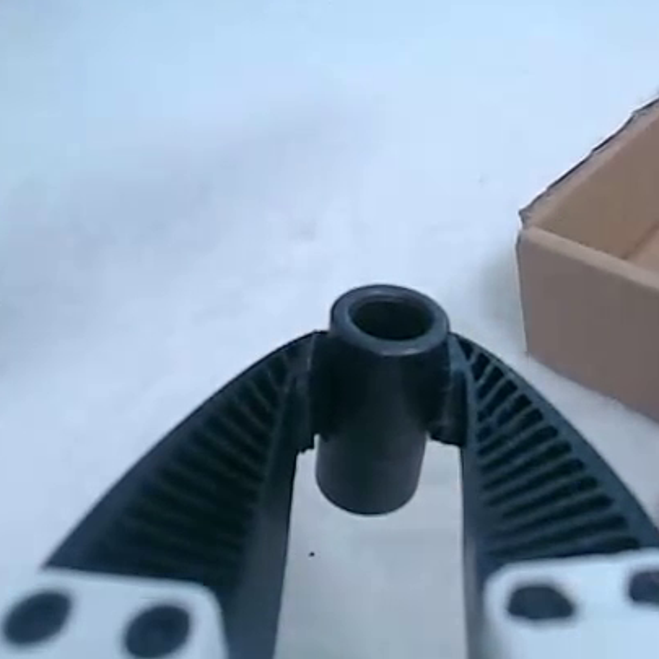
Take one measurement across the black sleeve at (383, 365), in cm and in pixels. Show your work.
Real size: about 4.1 cm
Endpoints: (383, 285), (383, 514)
Size in the image = 514 - 285 = 229 px
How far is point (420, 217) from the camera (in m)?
0.261
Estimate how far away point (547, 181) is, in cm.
26.9
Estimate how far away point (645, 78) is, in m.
0.327
